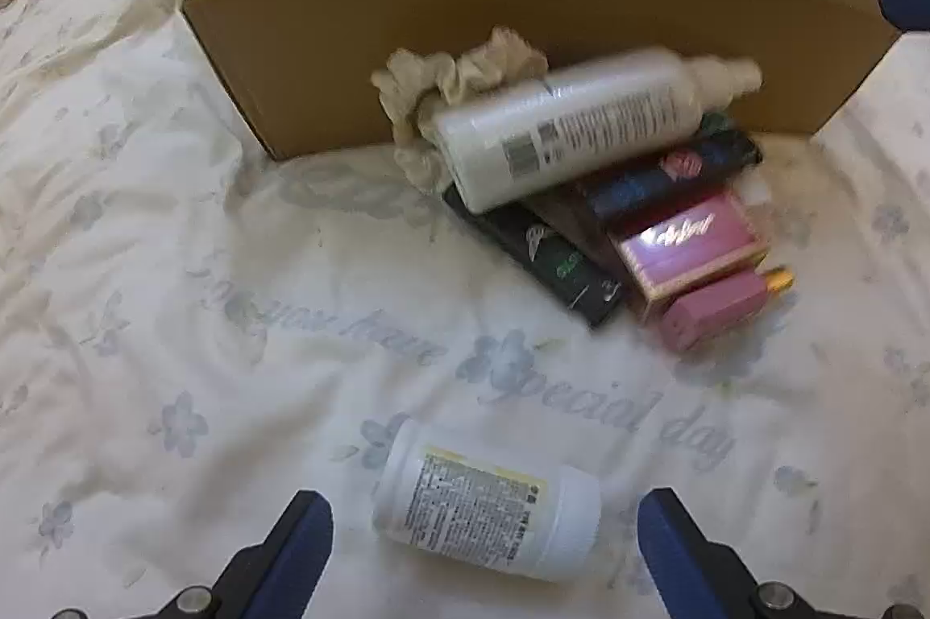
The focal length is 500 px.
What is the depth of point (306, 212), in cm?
18.5
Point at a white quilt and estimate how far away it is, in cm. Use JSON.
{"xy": [149, 332], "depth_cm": 16.7}
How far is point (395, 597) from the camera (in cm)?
14.1
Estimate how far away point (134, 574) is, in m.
0.14
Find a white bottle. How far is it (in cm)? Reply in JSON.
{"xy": [453, 495], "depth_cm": 11.9}
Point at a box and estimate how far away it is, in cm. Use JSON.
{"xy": [296, 45], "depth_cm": 13.8}
